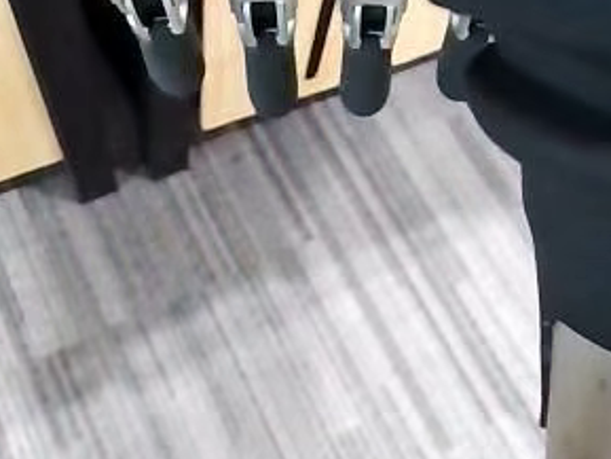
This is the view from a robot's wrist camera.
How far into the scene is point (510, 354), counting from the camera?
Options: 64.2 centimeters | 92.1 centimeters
64.2 centimeters
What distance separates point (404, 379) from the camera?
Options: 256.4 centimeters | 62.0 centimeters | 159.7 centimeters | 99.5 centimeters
62.0 centimeters
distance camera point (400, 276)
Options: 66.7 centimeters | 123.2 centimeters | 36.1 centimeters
66.7 centimeters
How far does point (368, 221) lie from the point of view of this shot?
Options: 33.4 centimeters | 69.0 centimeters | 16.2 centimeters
69.0 centimeters
